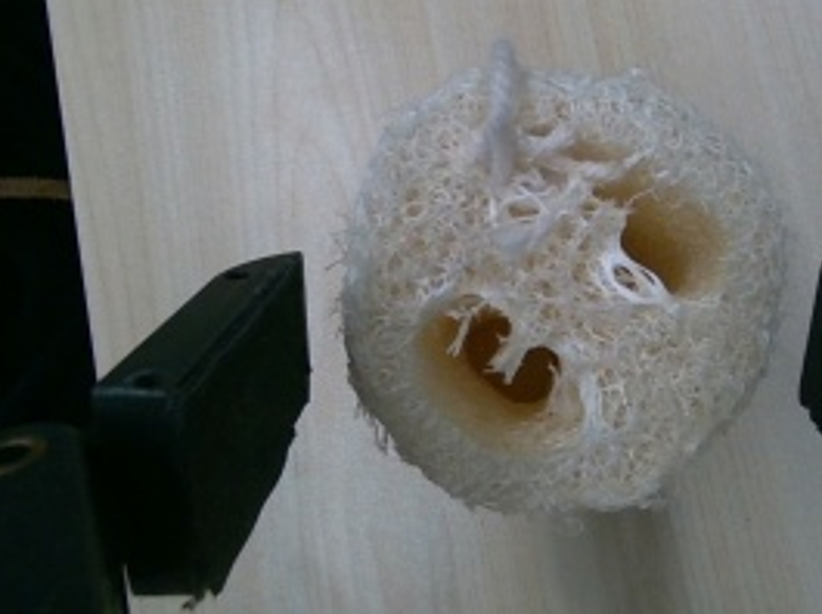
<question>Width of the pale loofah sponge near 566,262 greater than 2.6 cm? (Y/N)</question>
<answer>Y</answer>
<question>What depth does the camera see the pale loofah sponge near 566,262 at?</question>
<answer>3.5 in</answer>
